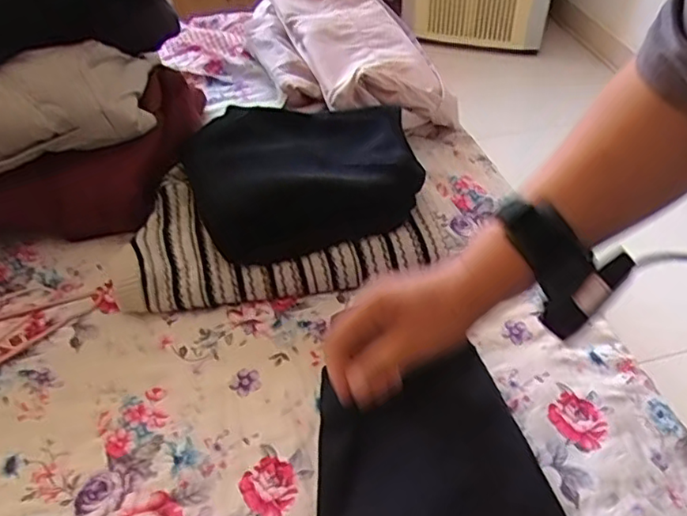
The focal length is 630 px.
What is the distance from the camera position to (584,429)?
57.4 centimetres

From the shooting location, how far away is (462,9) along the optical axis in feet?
7.197

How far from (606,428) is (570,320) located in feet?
0.652

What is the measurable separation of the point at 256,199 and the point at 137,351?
204mm

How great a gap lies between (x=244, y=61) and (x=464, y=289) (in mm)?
769

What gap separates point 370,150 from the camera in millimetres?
738

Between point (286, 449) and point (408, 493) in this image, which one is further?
point (286, 449)

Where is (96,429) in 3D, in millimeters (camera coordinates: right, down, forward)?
(-235, 163, 602)

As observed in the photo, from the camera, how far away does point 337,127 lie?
777 mm

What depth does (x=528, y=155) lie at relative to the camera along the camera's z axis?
7.185 ft

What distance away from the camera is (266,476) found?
556mm

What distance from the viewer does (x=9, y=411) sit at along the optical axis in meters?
0.605

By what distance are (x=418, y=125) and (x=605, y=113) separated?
1.628 ft

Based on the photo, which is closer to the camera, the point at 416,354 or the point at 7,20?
the point at 416,354

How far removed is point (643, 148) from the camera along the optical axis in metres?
0.410

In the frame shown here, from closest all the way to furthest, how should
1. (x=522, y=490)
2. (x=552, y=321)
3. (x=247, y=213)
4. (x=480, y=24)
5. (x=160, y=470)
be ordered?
(x=552, y=321) → (x=522, y=490) → (x=160, y=470) → (x=247, y=213) → (x=480, y=24)

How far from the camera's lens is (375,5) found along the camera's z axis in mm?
1065

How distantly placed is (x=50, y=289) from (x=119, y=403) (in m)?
0.199

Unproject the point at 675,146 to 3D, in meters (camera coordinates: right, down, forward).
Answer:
(0.213, -0.072, 0.405)

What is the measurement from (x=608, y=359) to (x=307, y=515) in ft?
1.126

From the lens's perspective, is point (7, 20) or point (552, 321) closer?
point (552, 321)

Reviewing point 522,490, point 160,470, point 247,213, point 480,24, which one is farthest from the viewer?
point 480,24

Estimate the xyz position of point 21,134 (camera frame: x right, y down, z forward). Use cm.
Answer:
(-35.1, -13.5, 69.1)
